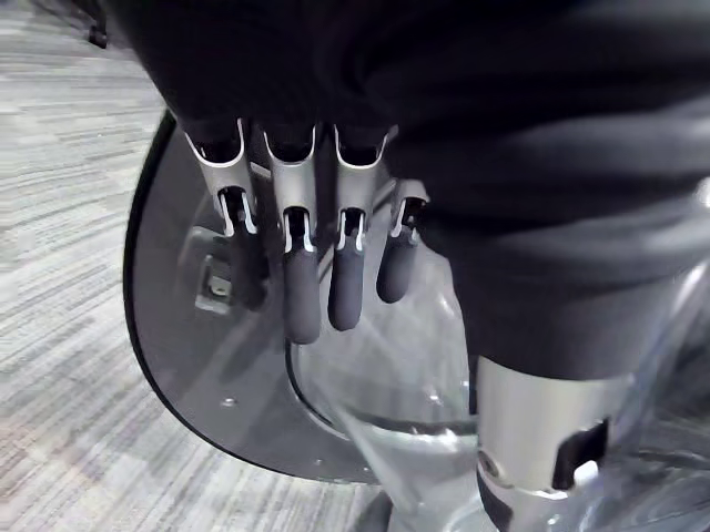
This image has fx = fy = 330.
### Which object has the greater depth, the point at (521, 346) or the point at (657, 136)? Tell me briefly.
I'd go with the point at (521, 346).

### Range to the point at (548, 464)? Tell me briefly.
I'd estimate 3.2 inches.

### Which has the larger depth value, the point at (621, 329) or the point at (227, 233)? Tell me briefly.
The point at (227, 233) is further away.

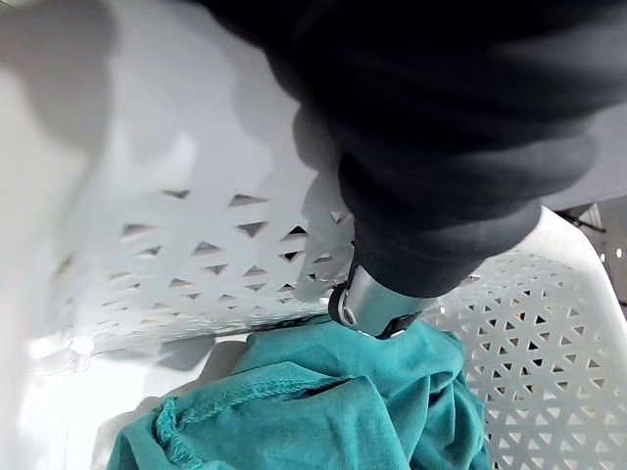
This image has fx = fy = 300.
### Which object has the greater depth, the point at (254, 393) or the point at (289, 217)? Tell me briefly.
I'd go with the point at (254, 393).

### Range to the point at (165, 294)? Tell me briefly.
I'd estimate 3.8 inches.

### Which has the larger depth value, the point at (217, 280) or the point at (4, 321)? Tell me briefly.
The point at (217, 280) is further away.

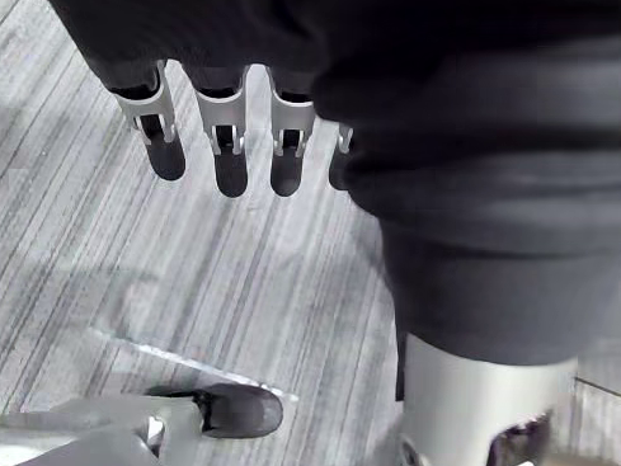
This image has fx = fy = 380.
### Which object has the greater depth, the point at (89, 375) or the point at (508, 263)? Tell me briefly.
I'd go with the point at (89, 375).

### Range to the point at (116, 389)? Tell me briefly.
I'd estimate 18.7 inches.

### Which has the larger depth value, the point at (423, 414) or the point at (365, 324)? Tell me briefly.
The point at (365, 324) is further away.

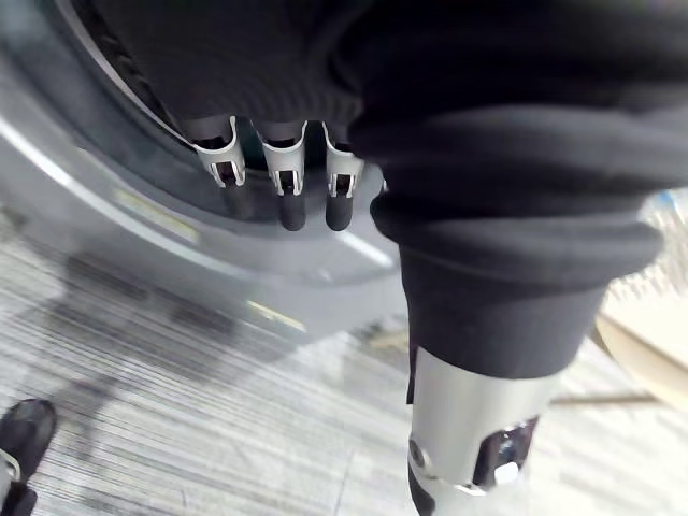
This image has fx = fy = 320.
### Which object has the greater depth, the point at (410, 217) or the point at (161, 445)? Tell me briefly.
I'd go with the point at (161, 445).

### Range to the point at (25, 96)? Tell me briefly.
I'd estimate 9.2 inches.

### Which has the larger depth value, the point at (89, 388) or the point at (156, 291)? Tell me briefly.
The point at (156, 291) is further away.

